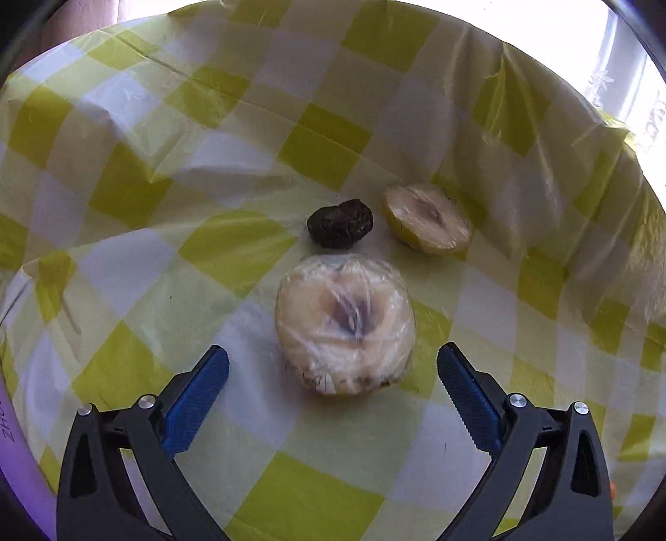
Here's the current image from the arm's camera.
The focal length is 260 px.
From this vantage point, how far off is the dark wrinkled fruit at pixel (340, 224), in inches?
5.9 in.
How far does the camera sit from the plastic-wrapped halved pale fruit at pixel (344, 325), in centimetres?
10.3 cm.
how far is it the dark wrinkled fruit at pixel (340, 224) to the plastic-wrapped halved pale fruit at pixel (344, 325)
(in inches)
2.7 in.
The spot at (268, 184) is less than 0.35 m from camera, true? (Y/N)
Y.
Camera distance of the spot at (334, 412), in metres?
0.110 m.
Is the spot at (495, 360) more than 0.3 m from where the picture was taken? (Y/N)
N.
